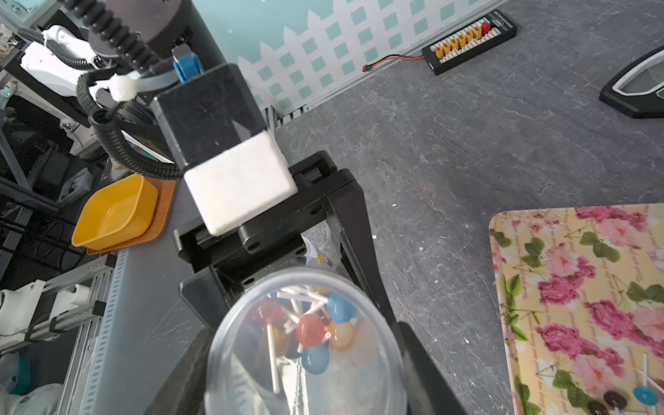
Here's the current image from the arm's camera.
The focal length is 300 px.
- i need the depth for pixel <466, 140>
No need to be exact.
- Somewhere near 0.49 meters.
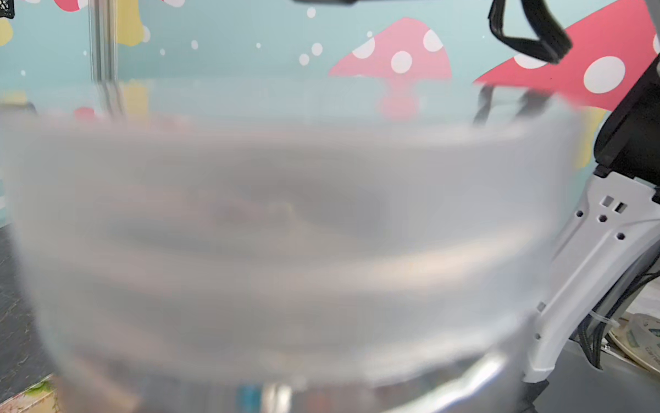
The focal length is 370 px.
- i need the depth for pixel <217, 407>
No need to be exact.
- Somewhere near 0.19 meters.
